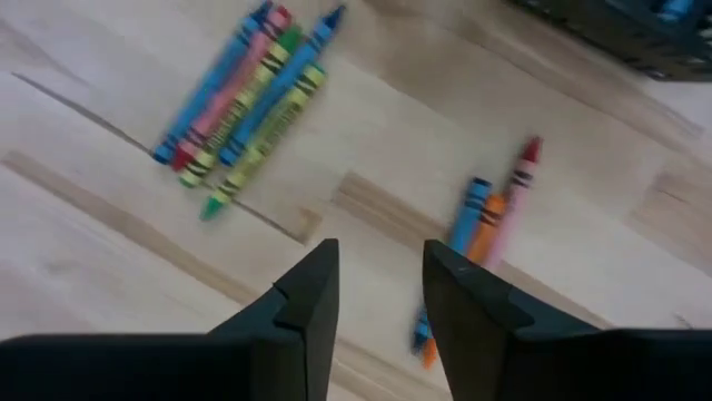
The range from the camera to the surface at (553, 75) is 0.17 metres.
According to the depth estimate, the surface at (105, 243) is 0.18 metres from the camera.
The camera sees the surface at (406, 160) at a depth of 0.17 metres.
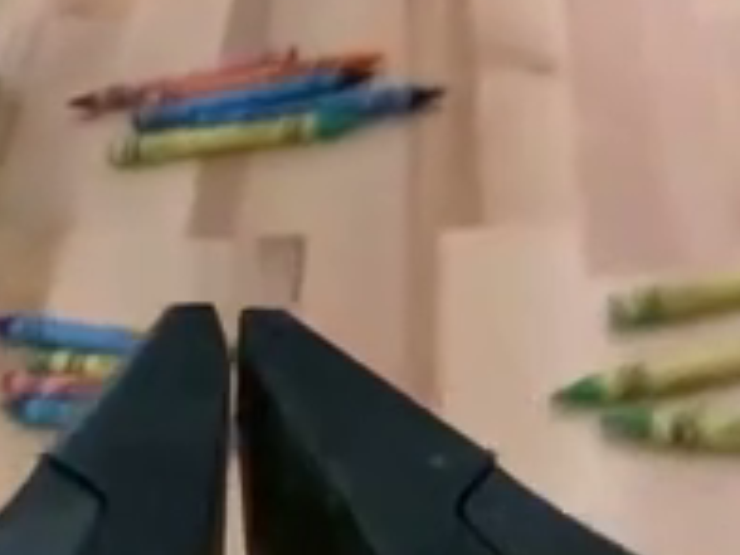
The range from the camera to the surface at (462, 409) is 0.37 metres.
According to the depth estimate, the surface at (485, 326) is 0.38 metres from the camera.
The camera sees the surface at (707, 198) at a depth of 0.40 metres.
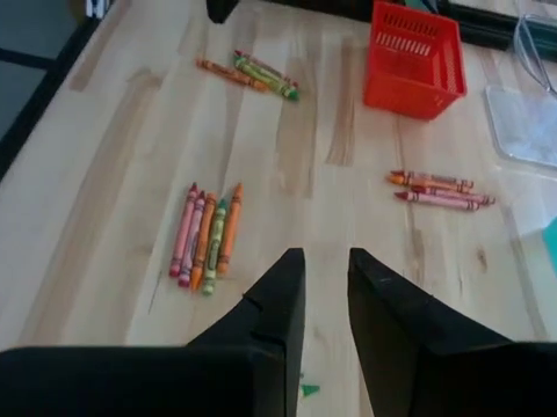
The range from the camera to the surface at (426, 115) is 0.44 metres.
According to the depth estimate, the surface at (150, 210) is 0.34 metres from the camera.
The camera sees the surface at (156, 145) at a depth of 0.38 metres.
